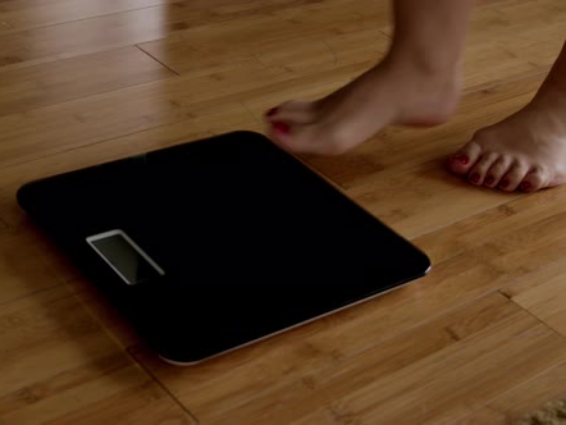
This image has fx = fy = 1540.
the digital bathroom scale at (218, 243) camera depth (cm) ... 148
